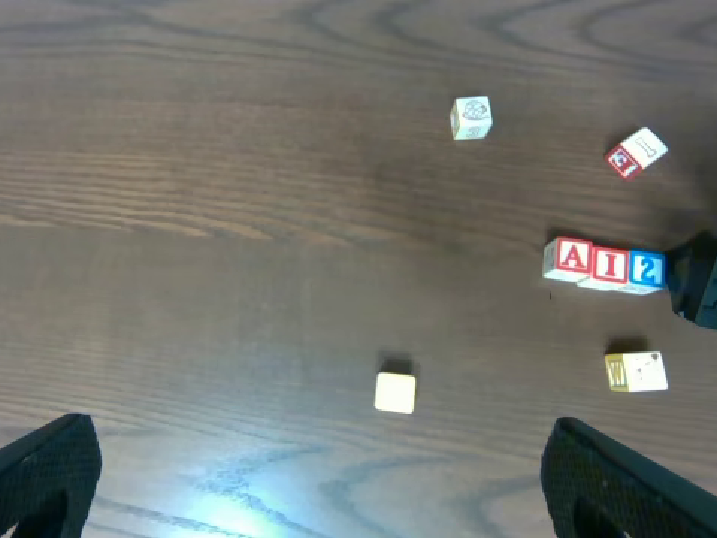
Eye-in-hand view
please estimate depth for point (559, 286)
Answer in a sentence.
Point (559, 286) has a depth from the camera of 17.8 inches.
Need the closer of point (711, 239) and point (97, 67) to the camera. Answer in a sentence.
From the camera's viewpoint, the closer of point (711, 239) and point (97, 67) is point (711, 239).
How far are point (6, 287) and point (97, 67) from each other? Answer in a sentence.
The straight-line distance between point (6, 287) and point (97, 67) is 9.8 inches.
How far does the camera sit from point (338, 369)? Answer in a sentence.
Point (338, 369) appears at a camera distance of 17.0 inches.
